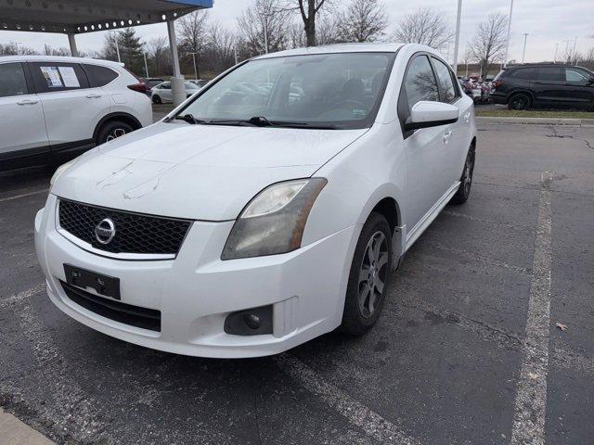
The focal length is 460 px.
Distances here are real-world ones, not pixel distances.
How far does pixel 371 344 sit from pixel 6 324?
228 cm

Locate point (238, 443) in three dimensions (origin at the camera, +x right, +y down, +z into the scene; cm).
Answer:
(-25, 93, 192)

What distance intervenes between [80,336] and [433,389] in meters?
2.03

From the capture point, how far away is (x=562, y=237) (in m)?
4.23

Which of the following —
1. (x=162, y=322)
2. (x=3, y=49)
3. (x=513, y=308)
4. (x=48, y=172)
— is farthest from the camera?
(x=3, y=49)

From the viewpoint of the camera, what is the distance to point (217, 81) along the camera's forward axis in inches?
150

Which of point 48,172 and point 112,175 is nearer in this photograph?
point 112,175

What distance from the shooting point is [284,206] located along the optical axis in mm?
1998

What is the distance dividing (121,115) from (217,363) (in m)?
5.90

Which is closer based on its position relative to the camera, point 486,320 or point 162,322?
point 162,322

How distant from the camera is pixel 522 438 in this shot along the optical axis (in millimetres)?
1914

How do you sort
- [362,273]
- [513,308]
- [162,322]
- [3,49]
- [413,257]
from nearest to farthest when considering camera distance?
[162,322]
[362,273]
[513,308]
[413,257]
[3,49]

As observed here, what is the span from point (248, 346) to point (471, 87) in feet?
72.8

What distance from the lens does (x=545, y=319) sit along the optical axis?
285 centimetres

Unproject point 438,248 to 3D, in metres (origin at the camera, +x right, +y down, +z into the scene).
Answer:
(1.25, 0.23, 4.04)

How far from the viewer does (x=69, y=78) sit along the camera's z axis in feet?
22.0

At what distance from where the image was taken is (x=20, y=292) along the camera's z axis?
333 centimetres

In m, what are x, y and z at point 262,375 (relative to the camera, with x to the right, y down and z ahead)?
(-0.18, 0.79, 2.36)

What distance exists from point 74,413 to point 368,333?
1.59 m

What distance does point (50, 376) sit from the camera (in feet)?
7.78

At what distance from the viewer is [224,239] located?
75.5 inches

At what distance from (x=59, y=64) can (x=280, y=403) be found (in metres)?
6.43

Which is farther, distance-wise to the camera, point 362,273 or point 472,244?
point 472,244
